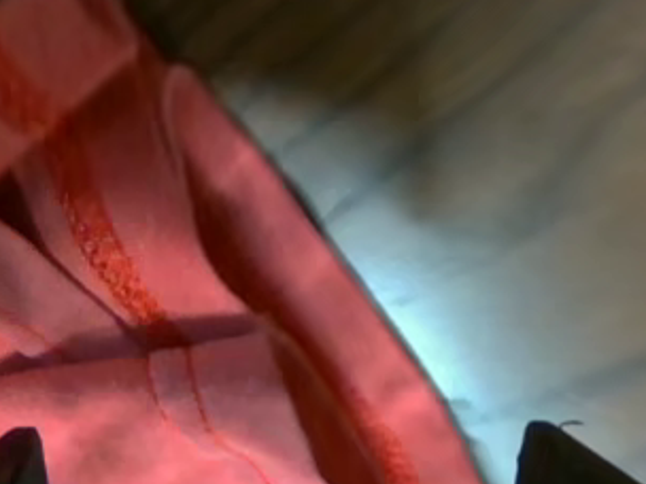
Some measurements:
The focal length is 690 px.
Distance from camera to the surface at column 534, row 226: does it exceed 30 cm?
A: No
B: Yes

A

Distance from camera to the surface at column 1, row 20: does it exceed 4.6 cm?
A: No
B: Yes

B

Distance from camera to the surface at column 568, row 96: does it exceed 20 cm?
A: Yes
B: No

B

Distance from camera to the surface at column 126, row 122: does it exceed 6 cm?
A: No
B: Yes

B

